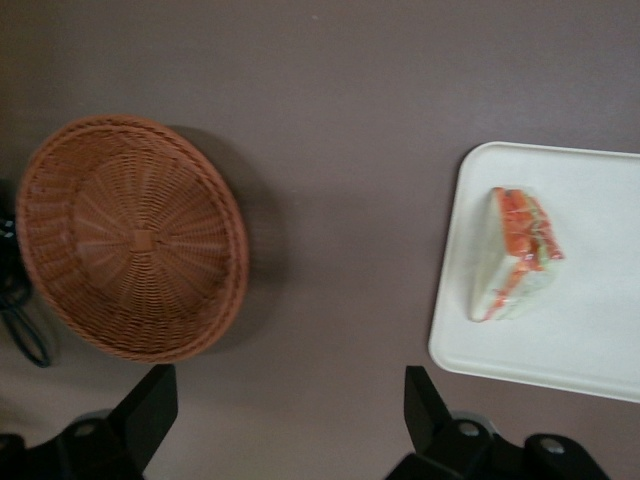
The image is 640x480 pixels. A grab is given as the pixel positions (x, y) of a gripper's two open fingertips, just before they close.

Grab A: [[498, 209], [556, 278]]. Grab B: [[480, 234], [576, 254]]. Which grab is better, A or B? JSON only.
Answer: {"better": "B", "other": "slips"}

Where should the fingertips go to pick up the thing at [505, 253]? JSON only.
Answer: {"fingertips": [[473, 269], [561, 267]]}

